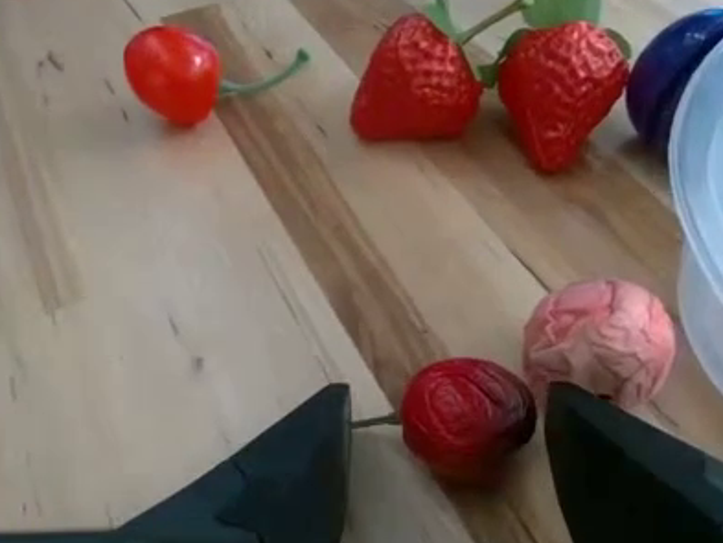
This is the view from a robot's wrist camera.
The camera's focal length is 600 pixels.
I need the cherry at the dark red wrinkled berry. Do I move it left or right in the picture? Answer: right
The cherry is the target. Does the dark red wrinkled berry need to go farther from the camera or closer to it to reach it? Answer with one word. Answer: farther
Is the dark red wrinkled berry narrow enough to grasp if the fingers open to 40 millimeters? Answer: Yes
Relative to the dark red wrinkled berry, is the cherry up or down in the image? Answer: up
